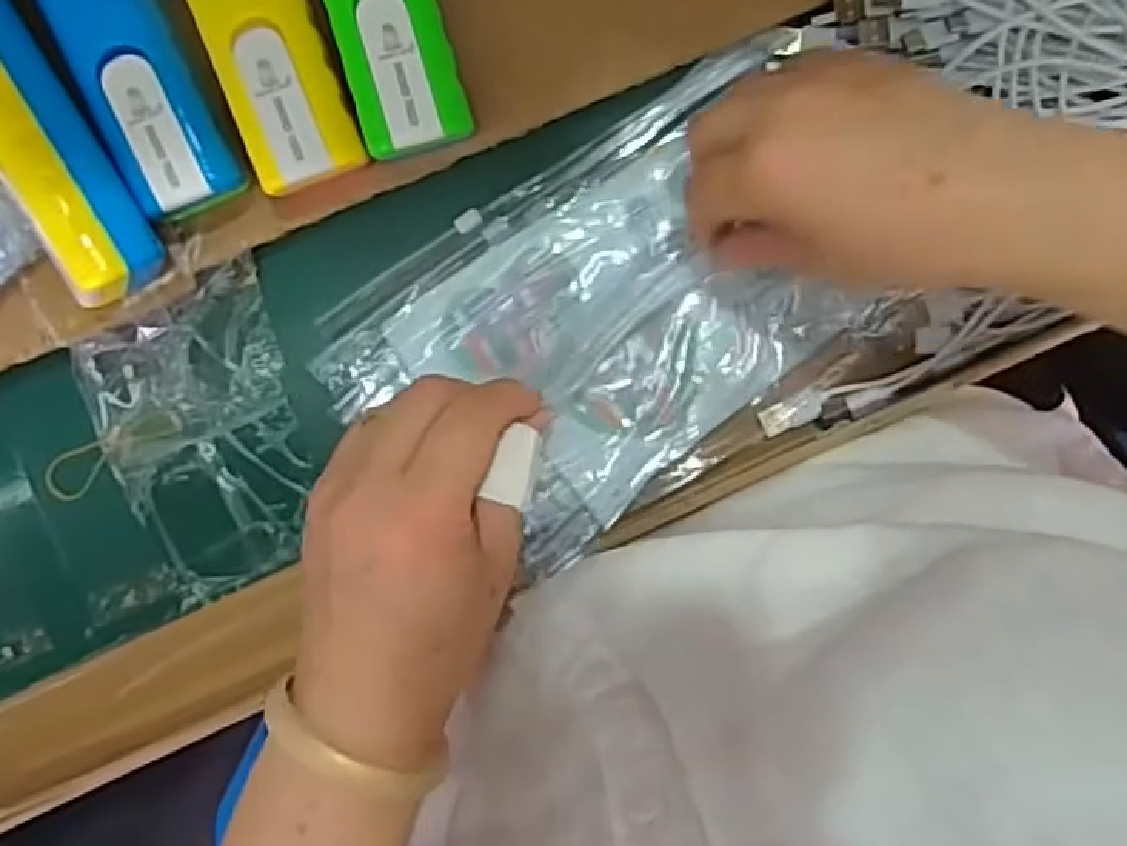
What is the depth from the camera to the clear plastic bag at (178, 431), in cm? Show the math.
Edge pixels: (164, 308), (252, 582)
Actual size parallel to the image plane ≈ 12.6 cm
Size in pixels = √((252 − 164)² + (582 − 308)²) = 288 px
Focal length ≈ 930 px
Depth = focal length × actual size ÷ size in pixels = 930 × 12.6 ÷ 288 = 40.7 cm
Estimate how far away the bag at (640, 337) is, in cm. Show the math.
Edge pixels: (319, 381), (808, 34)
Actual size parallel to the image plane ≈ 25.4 cm
Size in pixels = √((808 − 319)² + (381 − 34)²) = 600 px
Depth = focal length × actual size ÷ size in pixels = 930 × 25.4 ÷ 600 = 39.4 cm
